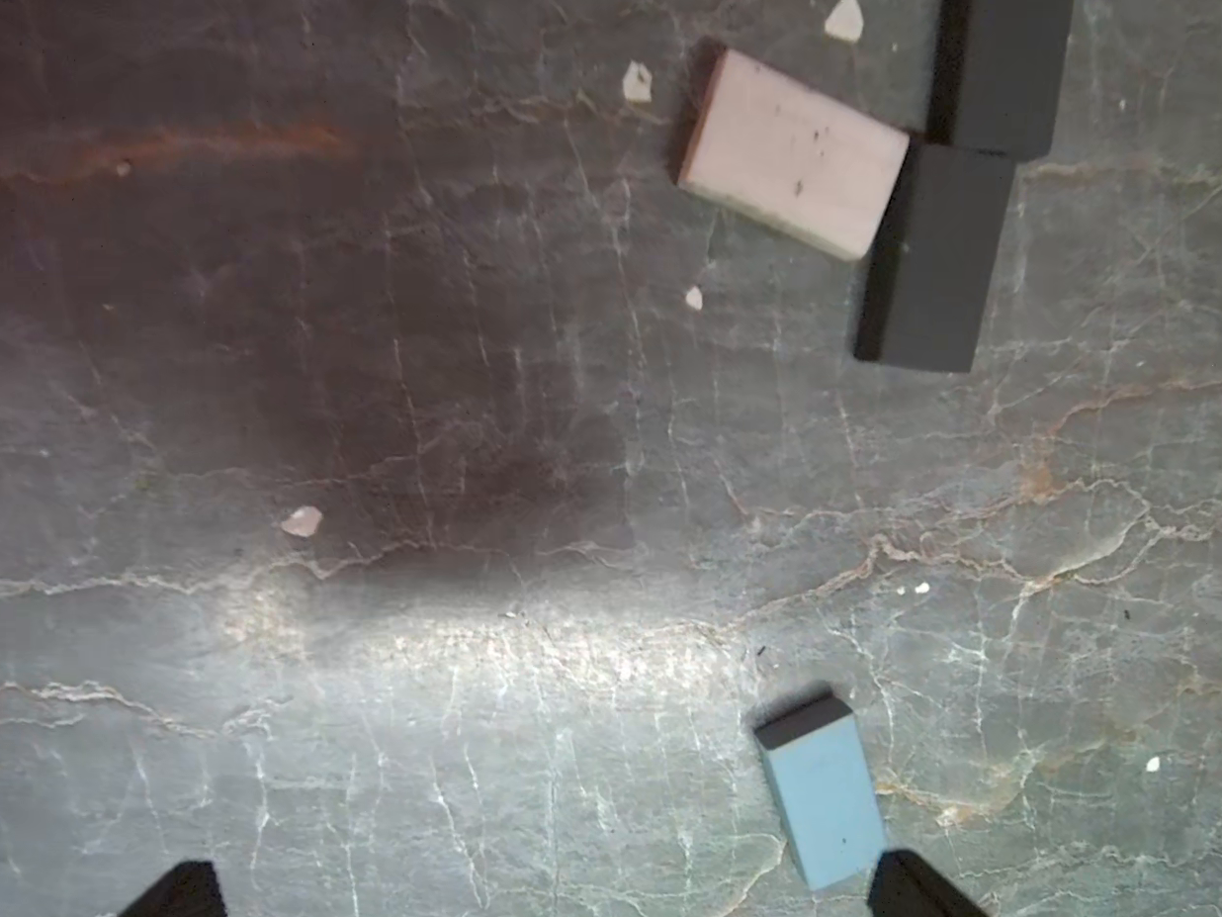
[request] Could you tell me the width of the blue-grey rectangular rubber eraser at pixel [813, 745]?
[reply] About 2.6 cm, judging by the image.
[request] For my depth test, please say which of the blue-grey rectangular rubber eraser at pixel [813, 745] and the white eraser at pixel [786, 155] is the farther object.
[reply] The blue-grey rectangular rubber eraser is deeper.
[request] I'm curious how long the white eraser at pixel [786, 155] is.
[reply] About 4.5 cm.
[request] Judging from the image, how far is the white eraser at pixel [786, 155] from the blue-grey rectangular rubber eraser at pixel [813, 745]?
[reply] Just about 13.2 cm.
